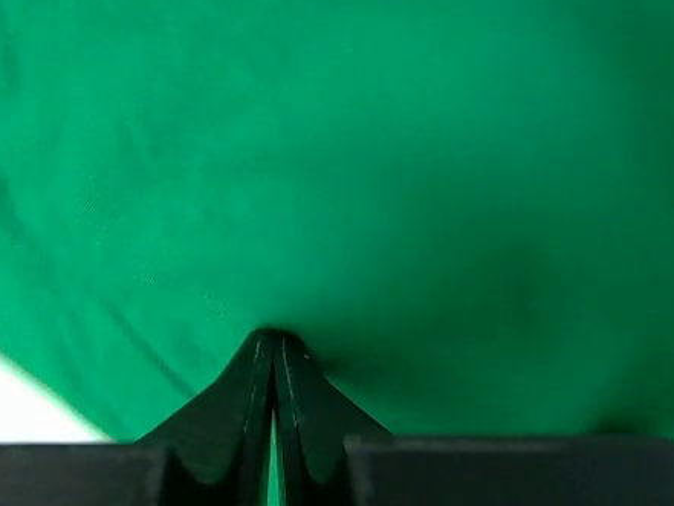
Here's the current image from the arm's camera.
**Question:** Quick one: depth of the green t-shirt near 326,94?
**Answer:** About 0.142 m

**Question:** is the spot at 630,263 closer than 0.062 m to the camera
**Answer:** Nope

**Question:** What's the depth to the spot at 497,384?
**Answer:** About 0.155 m

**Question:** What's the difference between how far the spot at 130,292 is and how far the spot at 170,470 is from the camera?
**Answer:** About 0.148 m

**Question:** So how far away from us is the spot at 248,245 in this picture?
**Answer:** About 0.161 m

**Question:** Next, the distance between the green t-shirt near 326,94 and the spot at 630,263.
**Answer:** About 0.077 m

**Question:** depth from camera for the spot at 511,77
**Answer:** About 0.129 m

